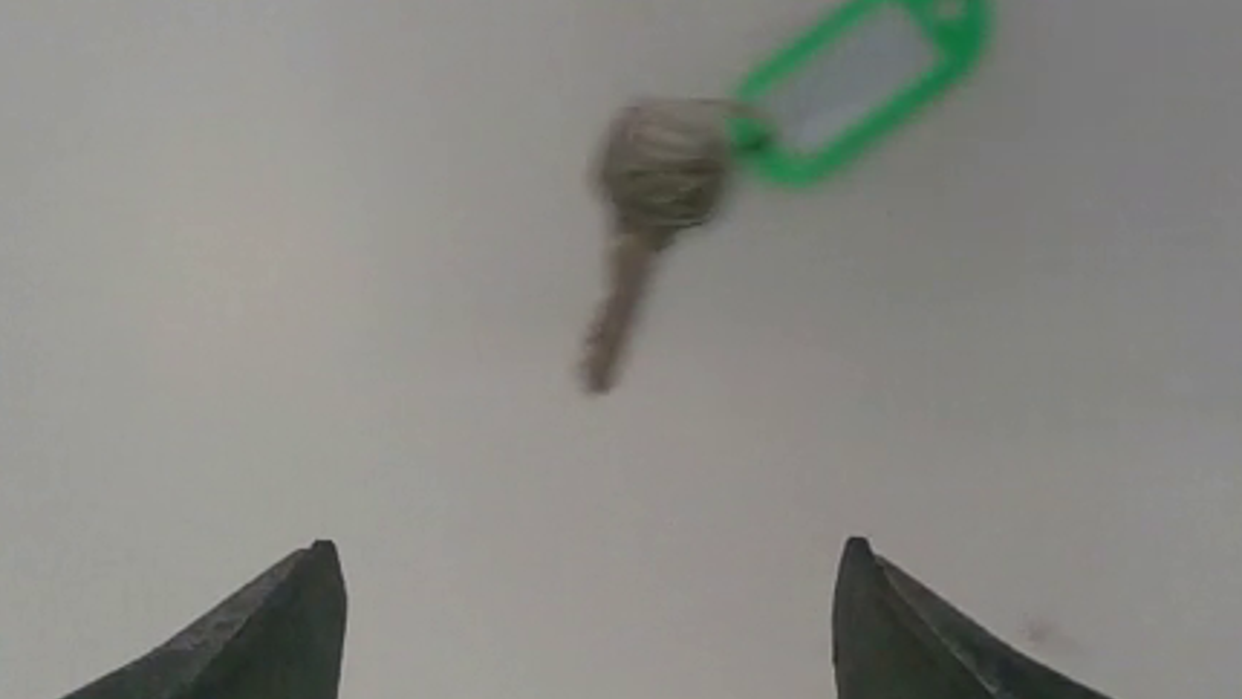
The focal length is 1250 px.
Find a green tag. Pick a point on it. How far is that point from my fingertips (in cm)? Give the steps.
Where the fingertips would meet: at (583, 583), depth ≈ 14.9 cm
Green tag: at (879, 59), depth ≈ 21.6 cm
Ahead = object depth - fingertip depth = 21.6 - 14.9 = 6.7 cm
Right of the fingertips ≈ 5.1 cm
Down from the fingertips ≈ -8.3 cm
Total distance = √(ahead² + right² + down²) = √(6.7² + 5.1² + (-8.3)²) = 11.8 cm
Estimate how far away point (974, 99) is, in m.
0.212
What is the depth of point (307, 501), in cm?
24.8
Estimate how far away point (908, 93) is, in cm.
21.5
